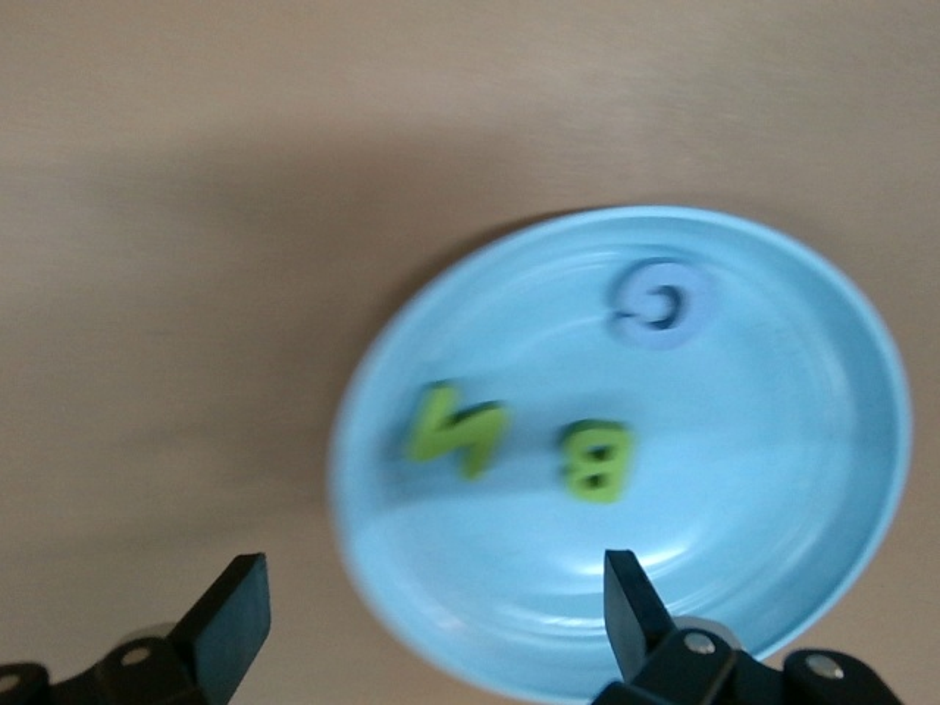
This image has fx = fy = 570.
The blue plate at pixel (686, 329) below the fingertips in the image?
No.
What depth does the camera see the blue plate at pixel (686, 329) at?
The blue plate lies at roughly 19.4 cm from the camera.
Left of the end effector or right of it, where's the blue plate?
Horizontally, the blue plate is offset from the gripper to the right.
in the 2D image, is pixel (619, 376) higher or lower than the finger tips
In the 2D image, pixel (619, 376) appears higher than the finger tips.
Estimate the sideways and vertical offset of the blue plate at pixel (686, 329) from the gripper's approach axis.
The alignment correction needed for the blue plate at pixel (686, 329) in the gripper frame is 8.4 cm to the right and 6.4 cm up.
